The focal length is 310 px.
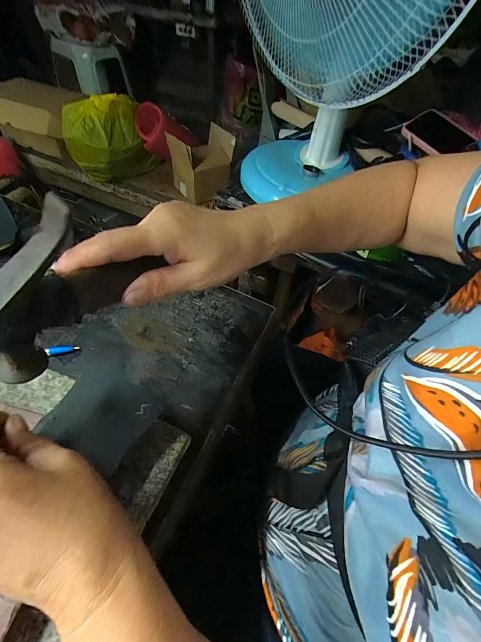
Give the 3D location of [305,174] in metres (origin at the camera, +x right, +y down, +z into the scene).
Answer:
(0.140, -0.313, 0.662)

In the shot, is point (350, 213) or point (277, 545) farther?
point (277, 545)

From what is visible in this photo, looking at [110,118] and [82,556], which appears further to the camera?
[110,118]

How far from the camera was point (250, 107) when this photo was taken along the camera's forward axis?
1.867 metres

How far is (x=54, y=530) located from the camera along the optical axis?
6.12 inches

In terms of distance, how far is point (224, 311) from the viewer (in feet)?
1.220

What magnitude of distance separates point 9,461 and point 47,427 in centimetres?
8.3

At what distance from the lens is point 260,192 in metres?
0.651

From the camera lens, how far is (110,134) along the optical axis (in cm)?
90.8

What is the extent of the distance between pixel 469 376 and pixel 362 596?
155 mm

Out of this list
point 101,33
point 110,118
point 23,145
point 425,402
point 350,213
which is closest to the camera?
point 425,402

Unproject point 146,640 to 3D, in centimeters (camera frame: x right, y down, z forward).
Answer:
(-4.5, 15.2, 14.8)

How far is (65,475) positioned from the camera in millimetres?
171

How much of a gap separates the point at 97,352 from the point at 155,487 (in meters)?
0.158

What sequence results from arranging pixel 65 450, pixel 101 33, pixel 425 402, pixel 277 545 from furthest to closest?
1. pixel 101 33
2. pixel 277 545
3. pixel 425 402
4. pixel 65 450

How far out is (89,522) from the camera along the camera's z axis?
163 mm

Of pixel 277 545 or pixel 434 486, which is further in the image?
pixel 277 545

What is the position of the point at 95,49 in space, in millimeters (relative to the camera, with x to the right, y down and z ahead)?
(-791, -1483, 1691)

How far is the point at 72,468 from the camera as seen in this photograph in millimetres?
178

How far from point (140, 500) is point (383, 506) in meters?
0.177

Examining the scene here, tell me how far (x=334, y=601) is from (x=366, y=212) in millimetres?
341

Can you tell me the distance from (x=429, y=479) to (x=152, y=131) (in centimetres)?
107.0

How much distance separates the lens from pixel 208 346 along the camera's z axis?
343 millimetres
